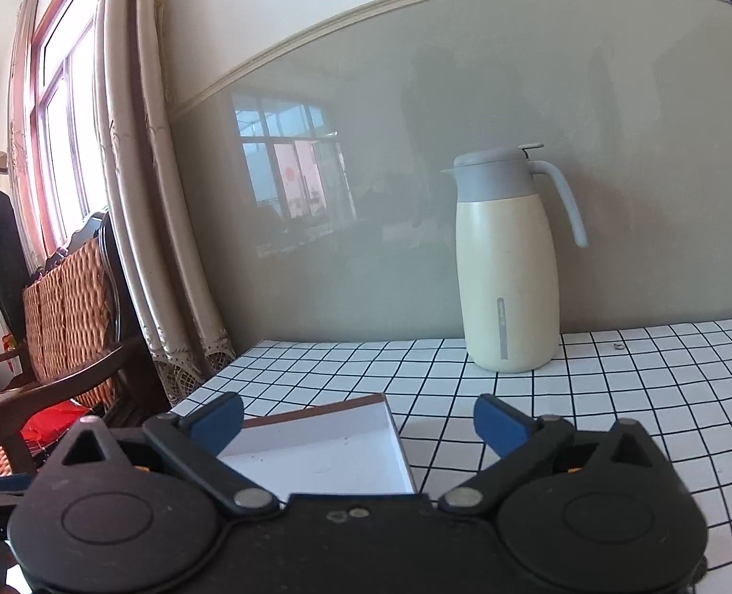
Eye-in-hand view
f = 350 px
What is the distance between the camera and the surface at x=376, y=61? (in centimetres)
It's 46.5 centimetres away.
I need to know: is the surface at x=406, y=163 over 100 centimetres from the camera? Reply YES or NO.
NO
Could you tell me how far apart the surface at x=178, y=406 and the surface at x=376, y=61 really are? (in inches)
Estimated: 24.6 inches.
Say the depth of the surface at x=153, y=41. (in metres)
I'd estimate 0.526 metres.
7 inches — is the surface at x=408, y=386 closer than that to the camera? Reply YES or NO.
NO
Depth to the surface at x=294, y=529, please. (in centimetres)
Approximately 4.8 centimetres.
